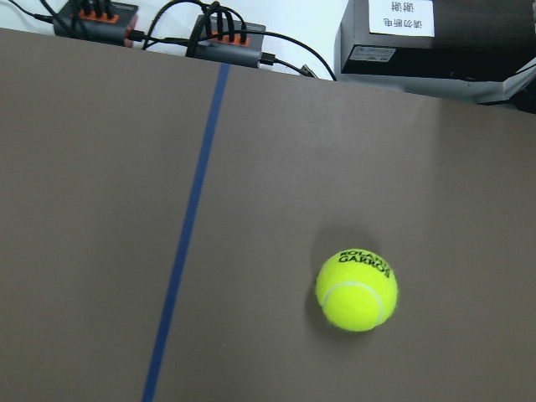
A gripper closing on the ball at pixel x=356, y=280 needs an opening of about 0.067 meters.
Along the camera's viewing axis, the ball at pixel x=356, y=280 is 0.310 meters out.
